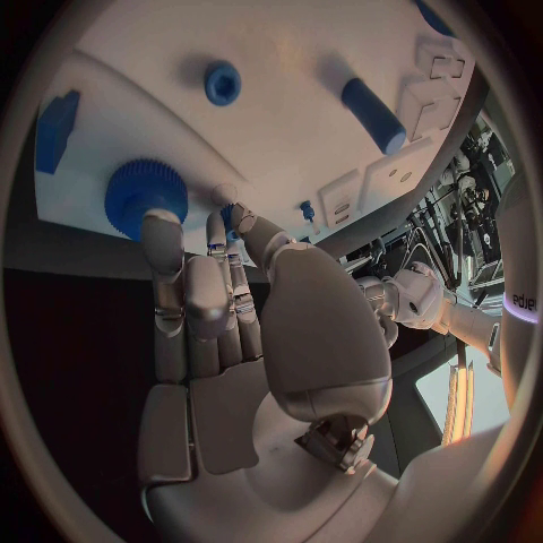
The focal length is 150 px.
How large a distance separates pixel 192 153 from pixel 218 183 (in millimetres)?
31

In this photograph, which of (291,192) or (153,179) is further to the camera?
(291,192)

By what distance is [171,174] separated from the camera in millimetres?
75

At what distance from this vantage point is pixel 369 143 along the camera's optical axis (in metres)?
0.102

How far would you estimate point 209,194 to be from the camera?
11.0 centimetres

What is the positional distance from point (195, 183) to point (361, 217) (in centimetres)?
30.8

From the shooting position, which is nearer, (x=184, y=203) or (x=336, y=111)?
(x=336, y=111)

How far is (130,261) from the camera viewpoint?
0.145 metres

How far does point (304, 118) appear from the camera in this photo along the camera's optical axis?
0.070 meters

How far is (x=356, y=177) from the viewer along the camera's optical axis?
13.9cm

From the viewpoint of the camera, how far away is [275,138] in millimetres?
79

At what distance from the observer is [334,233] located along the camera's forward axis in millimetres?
305

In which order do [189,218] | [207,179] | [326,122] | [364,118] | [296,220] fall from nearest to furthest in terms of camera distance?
[364,118]
[326,122]
[207,179]
[189,218]
[296,220]

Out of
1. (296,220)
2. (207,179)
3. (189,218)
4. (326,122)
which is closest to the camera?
(326,122)

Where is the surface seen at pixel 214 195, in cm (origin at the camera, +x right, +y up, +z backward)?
(-4.3, 4.9, -11.3)

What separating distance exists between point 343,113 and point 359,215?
0.736 ft

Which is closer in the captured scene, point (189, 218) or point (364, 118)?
point (364, 118)

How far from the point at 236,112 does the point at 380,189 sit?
0.219 meters

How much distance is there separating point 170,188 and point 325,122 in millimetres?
102

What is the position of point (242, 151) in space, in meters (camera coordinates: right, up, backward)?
(-0.015, 0.057, -0.079)

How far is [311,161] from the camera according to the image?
0.109 m

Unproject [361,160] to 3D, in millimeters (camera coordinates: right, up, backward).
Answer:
(98, 94, -126)

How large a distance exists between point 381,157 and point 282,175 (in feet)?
0.413
